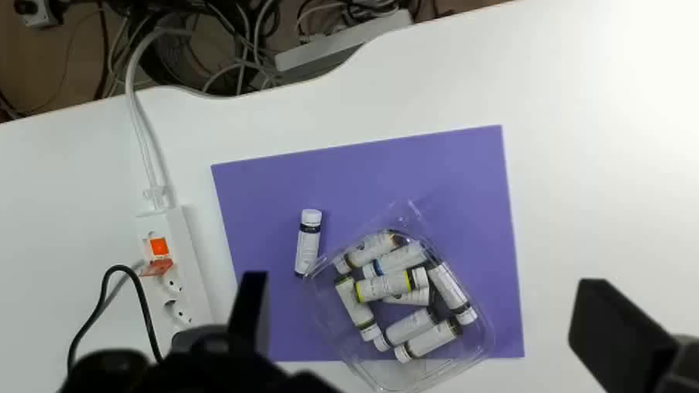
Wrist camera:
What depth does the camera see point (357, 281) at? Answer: 25.2 in
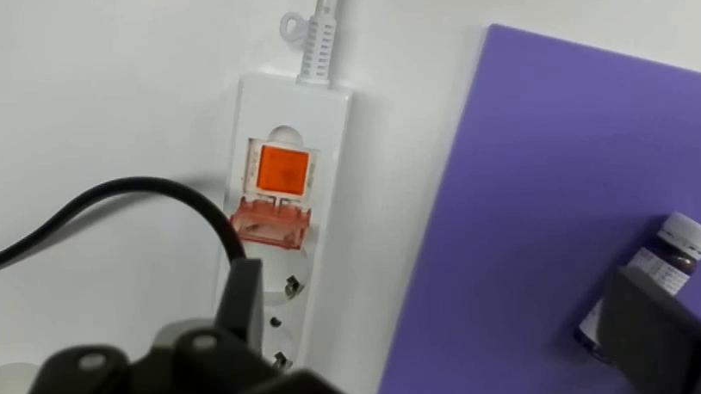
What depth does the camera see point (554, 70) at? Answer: 12.0 in
